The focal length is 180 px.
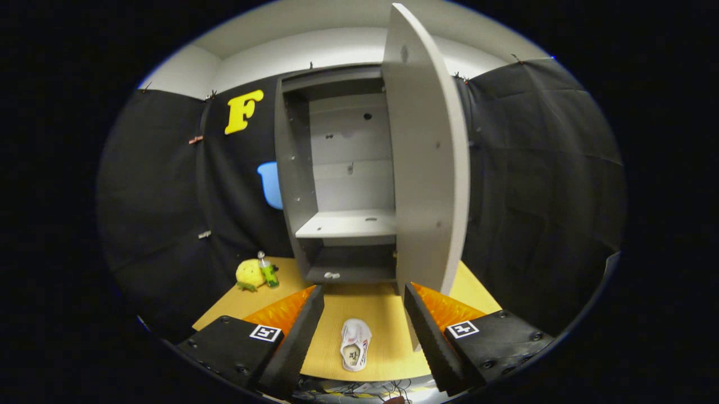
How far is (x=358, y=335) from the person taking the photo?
16.31 inches

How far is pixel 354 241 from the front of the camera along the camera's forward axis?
854mm

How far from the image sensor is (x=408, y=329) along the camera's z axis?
17.85 inches

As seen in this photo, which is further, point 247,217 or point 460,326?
point 247,217

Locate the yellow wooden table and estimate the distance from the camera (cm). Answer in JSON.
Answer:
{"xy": [371, 306], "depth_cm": 58.7}

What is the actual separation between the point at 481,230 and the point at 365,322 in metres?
0.936

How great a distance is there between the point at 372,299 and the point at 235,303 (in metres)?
0.600

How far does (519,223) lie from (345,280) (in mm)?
914

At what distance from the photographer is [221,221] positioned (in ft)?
2.883

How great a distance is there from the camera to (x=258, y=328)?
6.3cm

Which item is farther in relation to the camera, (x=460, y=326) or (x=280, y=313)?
(x=280, y=313)

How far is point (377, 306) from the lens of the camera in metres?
0.583

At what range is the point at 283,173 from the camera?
0.513 metres

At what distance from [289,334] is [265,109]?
1129 millimetres

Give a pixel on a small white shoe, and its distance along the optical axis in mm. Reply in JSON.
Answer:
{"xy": [356, 343], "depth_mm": 383}

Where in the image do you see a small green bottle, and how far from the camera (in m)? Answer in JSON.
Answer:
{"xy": [268, 270], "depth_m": 0.668}

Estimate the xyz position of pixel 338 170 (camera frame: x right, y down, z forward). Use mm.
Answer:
(-108, -193, 785)

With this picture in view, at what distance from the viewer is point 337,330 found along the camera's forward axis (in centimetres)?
46.8

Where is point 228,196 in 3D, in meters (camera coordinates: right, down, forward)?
(-0.767, -0.086, 0.840)

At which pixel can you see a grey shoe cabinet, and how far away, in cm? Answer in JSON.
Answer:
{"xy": [295, 168], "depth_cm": 59.9}

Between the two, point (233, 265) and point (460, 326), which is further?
point (233, 265)
